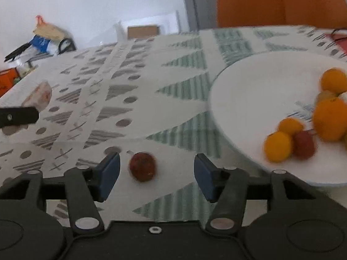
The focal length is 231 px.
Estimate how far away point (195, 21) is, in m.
1.625
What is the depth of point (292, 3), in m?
0.617
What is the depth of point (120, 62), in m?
0.429
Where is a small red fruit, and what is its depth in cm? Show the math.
Location: (143, 166)
Edge pixels: (129, 167), (157, 167)
Apparent span = 157 − 129 = 28 px
True span ≈ 2.4 cm
Distance from the camera = focal length × true span / apparent span = 231 × 2.4 / 28 = 19.8 cm
